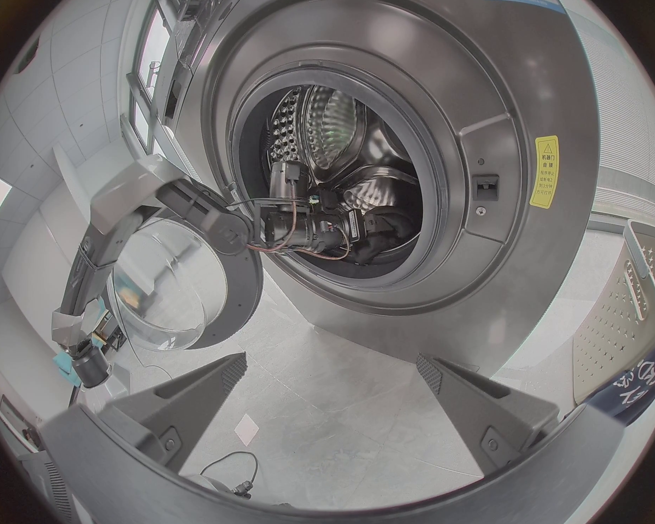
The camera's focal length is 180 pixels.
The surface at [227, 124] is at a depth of 20.4 cm.
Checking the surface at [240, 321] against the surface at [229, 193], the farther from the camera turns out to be the surface at [240, 321].
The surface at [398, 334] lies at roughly 34.5 cm from the camera.
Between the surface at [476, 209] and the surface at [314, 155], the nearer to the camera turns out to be the surface at [476, 209].
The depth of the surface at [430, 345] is 31.0 cm.
